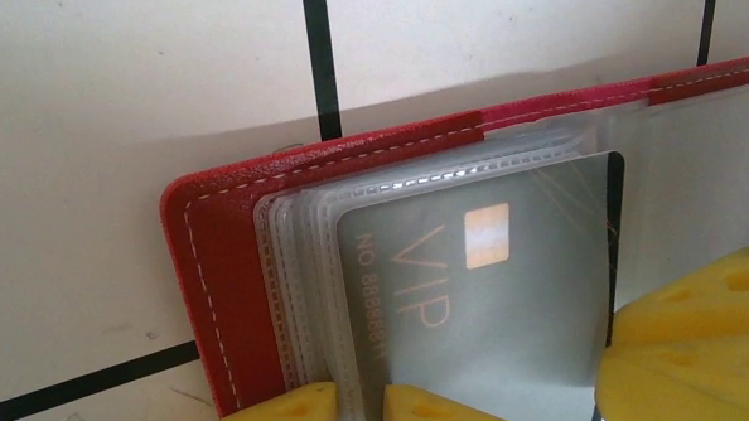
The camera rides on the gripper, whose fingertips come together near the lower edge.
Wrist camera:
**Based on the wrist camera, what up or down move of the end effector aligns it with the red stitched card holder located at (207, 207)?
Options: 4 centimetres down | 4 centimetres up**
4 centimetres up

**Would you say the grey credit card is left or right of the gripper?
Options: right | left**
right

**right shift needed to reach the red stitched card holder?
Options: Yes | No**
No

